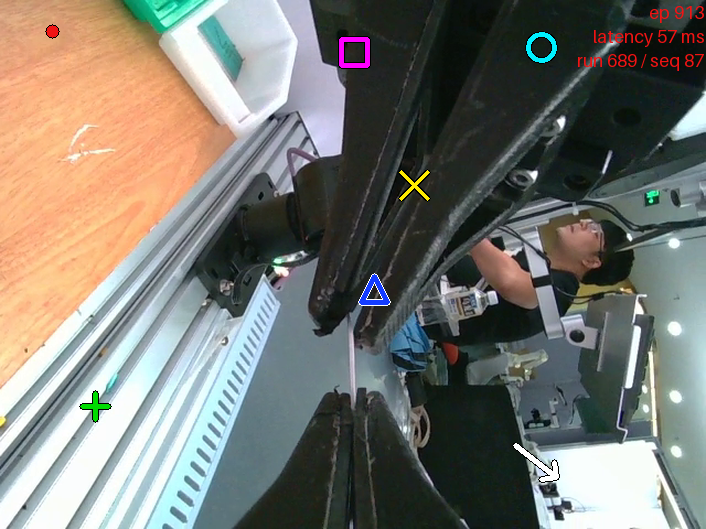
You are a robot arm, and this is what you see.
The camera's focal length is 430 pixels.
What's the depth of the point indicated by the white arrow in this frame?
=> It's roughly 3.338 m from the lens.
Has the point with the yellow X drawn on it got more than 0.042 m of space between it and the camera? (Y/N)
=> Y
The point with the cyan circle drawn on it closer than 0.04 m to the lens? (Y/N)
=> N
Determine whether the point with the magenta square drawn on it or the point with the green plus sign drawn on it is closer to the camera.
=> The point with the magenta square drawn on it, it seems.
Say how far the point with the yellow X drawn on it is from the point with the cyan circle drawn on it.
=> About 0.034 m.
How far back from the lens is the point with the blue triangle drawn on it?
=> The depth is 0.087 m.
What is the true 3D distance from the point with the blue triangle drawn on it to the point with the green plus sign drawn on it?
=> The distance is about 0.258 m.
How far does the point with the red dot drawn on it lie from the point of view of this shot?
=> It's roughly 0.304 m from the lens.
